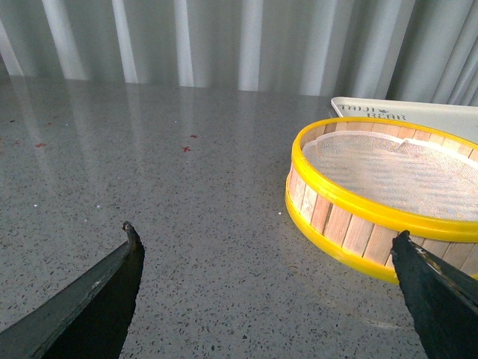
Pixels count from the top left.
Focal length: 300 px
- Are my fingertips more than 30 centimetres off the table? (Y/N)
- N
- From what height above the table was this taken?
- 18.8 centimetres
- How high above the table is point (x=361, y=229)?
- 4.1 centimetres
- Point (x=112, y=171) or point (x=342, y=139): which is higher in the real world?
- point (x=342, y=139)
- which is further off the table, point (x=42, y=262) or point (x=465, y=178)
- point (x=465, y=178)
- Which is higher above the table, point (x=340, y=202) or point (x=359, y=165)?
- point (x=340, y=202)
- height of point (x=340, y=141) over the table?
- 4.2 centimetres
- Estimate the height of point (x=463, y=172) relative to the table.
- 3.6 centimetres
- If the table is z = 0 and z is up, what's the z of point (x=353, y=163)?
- 3.0 centimetres
